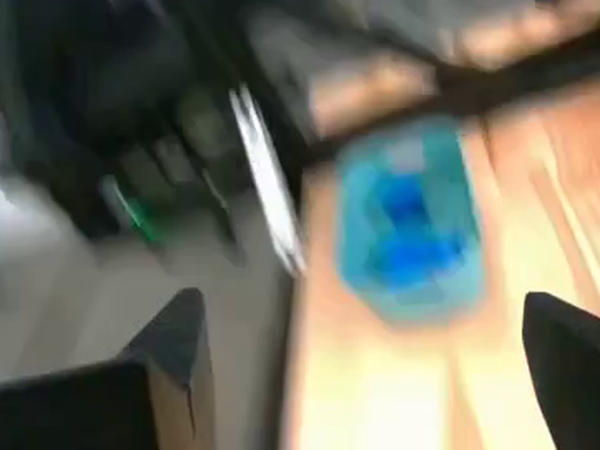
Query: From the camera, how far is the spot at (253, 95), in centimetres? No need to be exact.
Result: Roughly 51 centimetres.
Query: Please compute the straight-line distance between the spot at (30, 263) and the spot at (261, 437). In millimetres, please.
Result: Roughly 2533 millimetres.
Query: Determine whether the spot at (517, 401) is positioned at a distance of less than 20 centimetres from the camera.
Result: No.
